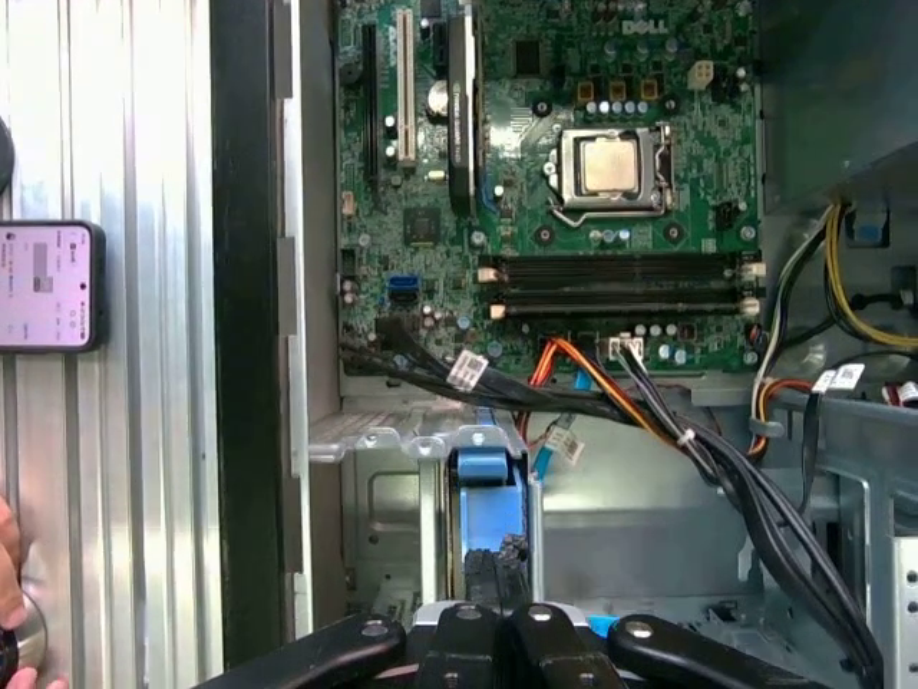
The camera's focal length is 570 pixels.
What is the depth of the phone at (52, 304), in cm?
34.4
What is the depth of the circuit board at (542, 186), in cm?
33.7
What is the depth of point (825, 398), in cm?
26.6
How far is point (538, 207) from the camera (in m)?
0.333
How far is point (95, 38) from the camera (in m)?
0.352
